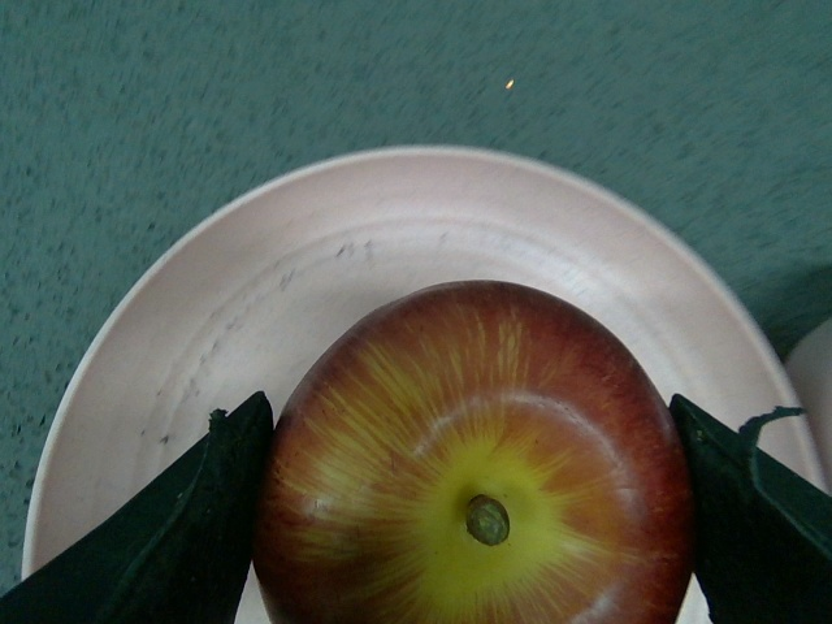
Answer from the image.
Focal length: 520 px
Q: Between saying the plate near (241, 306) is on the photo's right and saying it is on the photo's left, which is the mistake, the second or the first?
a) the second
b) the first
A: b
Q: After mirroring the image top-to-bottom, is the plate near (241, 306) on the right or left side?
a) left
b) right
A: a
